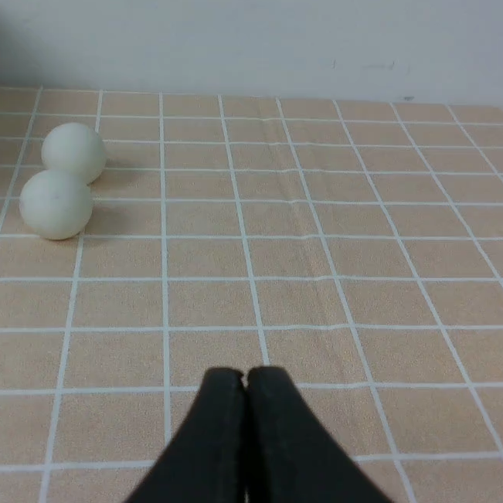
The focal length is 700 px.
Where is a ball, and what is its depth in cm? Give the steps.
Pixel: (54, 200)
Edge pixels: (19, 204), (92, 204)
Span in the image = 92 - 19 = 73 px
Real span ≈ 3.9 cm
Depth = focal length · real span / span in the image = 700 · 3.9 / 73 = 37.4 cm
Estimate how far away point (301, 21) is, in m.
0.553
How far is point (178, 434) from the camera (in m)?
0.092
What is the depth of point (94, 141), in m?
0.435
